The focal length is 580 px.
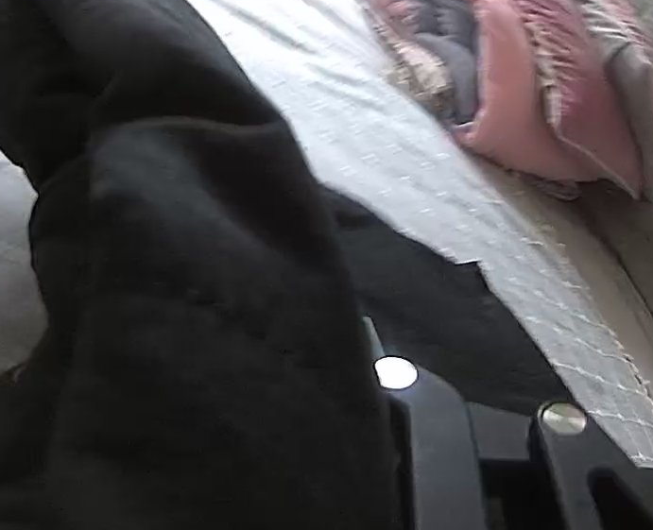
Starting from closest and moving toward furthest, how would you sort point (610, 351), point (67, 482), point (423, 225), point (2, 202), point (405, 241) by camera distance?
point (67, 482)
point (2, 202)
point (405, 241)
point (423, 225)
point (610, 351)

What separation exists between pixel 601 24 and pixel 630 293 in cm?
57.6

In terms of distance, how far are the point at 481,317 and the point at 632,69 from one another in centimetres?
75.9

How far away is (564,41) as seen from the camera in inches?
41.32

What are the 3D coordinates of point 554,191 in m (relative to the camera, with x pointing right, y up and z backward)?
(0.545, 0.147, -1.315)

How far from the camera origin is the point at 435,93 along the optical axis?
43.72 inches

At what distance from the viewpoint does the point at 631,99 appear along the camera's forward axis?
1.04 meters

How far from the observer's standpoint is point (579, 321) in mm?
872

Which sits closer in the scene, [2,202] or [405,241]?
[2,202]

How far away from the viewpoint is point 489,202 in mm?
960

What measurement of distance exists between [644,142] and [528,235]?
0.41 m

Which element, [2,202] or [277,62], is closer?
[2,202]

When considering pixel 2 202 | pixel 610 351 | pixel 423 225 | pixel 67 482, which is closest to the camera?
pixel 67 482

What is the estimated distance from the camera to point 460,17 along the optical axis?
1126 millimetres

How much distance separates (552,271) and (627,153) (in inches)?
15.63

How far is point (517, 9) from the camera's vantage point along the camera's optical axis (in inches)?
43.82

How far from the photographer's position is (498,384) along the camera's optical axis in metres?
0.47

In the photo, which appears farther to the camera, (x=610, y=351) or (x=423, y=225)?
(x=610, y=351)

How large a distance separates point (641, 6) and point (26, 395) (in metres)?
1.84

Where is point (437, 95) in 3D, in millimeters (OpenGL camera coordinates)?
(225, 322, -1112)

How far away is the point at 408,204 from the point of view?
70.8cm

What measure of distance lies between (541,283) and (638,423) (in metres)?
0.27

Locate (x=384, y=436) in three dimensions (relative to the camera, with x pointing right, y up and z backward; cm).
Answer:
(0.9, -2.4, -7.9)
